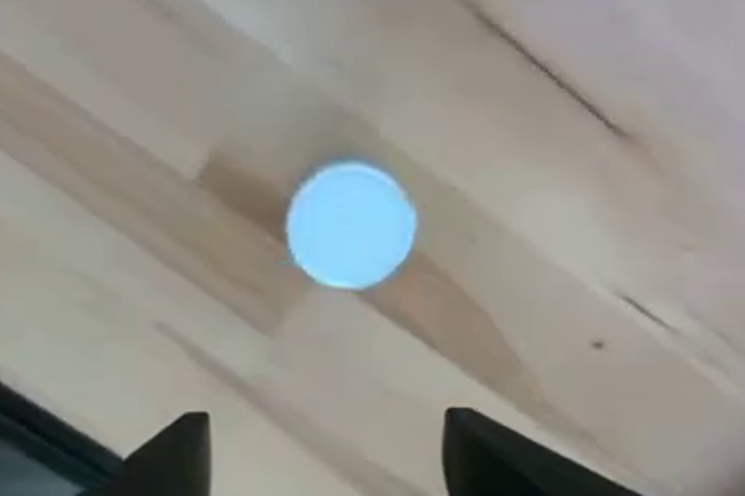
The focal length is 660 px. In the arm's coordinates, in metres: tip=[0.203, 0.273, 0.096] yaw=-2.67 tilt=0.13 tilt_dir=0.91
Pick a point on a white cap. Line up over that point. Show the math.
White cap: at (352, 213)
Going straight down, the gripper lands at: (352, 258)
Offset right in the image ~ -0.001 m
Offset up in the image ~ 0.027 m
Image right, in the arm's axes = (cos(yaw), sin(yaw)) = (cos(-2.67), sin(-2.67)) = (-0.891, -0.454)
Image up, in the arm's axes = (-sin(yaw), cos(yaw)) = (0.454, -0.891)
Move = offset right * image right + offset up * image up = -0.001 * (-0.891, -0.454) + 0.027 * (0.454, -0.891) = (0.013, -0.024) m
New position = tip + move = (0.203, 0.273) + (0.013, -0.024) = (0.216, 0.249) m
Length of the move = sqrt(0.013**2 + (-0.024)**2) = 0.027 m
Lined up already (within 0.02 m)? 0.027 >= 0.02, so no
